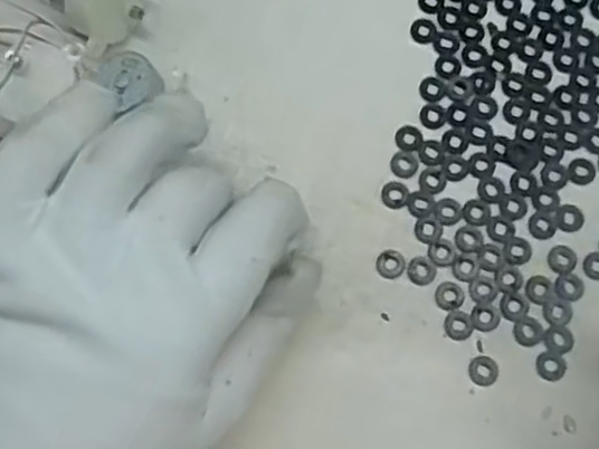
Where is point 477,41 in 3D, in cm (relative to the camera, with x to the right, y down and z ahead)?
(7.1, -7.3, 32.1)

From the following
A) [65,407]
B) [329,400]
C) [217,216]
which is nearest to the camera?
[65,407]

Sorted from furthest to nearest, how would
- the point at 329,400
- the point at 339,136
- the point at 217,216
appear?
the point at 339,136 → the point at 329,400 → the point at 217,216

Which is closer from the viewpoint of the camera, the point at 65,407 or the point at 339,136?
the point at 65,407

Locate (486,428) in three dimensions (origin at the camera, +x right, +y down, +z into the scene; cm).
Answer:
(6.6, 7.2, 28.6)

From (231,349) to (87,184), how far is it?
6.8 centimetres

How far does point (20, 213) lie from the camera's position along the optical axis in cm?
23.2

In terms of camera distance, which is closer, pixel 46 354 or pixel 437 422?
pixel 46 354

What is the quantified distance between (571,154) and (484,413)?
104 millimetres

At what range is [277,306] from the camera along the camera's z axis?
261 mm

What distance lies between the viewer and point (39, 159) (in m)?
0.240

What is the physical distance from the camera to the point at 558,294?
0.974 feet

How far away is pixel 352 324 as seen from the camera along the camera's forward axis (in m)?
0.294

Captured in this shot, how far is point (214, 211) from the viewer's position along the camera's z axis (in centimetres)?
25.2

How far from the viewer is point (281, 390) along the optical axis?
0.282m

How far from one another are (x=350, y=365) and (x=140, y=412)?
8.8cm

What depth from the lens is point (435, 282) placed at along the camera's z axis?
0.299 m

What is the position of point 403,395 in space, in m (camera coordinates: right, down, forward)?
(0.037, 0.061, 0.287)

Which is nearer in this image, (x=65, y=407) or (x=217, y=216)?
(x=65, y=407)

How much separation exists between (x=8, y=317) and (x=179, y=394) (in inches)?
2.10

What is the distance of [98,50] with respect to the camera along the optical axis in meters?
0.308

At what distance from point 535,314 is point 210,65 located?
157 millimetres

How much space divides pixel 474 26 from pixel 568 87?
4.4 cm
